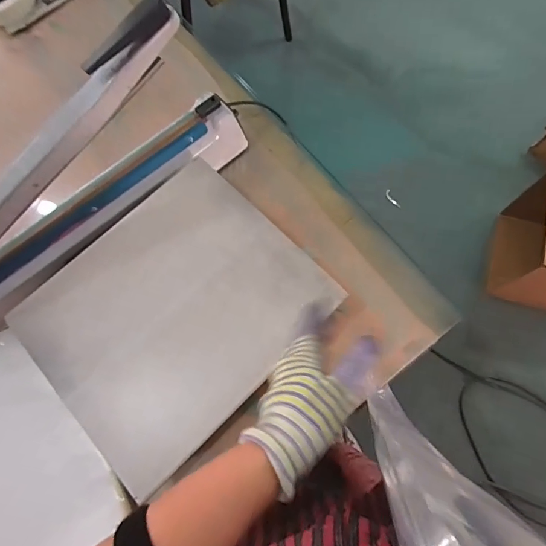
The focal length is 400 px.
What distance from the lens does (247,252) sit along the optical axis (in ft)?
1.748

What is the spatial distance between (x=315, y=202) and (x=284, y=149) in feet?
0.331

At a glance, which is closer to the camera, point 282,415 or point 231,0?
point 282,415

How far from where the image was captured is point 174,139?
1.949 feet

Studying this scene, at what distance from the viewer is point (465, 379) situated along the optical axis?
4.010ft

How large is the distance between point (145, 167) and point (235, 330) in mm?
278

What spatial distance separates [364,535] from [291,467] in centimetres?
18.8

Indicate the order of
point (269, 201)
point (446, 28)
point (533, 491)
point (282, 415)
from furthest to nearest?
point (446, 28) → point (533, 491) → point (269, 201) → point (282, 415)

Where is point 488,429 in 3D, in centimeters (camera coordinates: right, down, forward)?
(63.2, 45.6, 118.6)

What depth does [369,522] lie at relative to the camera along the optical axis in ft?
1.379

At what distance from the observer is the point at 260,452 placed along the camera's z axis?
10.74 inches

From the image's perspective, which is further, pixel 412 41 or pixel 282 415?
pixel 412 41

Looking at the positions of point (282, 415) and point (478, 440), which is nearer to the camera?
point (282, 415)

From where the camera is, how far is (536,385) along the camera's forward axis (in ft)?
3.953

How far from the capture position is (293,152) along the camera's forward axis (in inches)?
25.06

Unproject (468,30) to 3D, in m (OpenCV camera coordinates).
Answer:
(1.123, -1.395, 2.247)

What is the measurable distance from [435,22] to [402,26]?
0.183m

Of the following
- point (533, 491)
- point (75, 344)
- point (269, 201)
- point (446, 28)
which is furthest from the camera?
point (446, 28)

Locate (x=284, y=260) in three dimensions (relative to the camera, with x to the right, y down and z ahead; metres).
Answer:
(0.015, -0.018, 0.525)

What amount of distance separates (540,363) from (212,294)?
1.139 metres

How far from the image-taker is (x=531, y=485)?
1.137 meters

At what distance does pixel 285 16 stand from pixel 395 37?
1133mm

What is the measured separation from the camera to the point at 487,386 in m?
1.214
